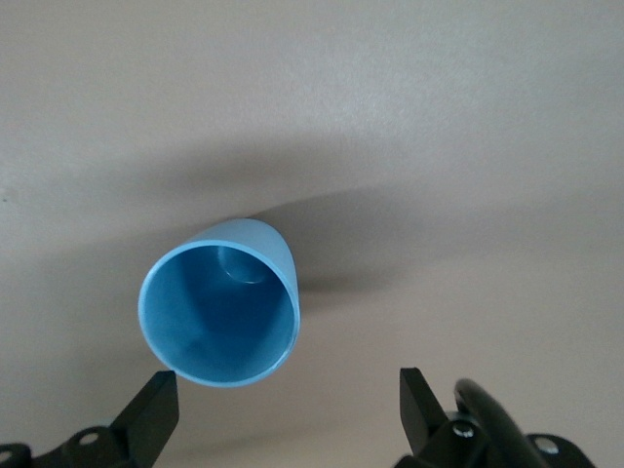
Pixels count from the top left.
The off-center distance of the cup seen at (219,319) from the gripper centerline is 5 centimetres left.
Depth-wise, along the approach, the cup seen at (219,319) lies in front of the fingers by 8 centimetres.
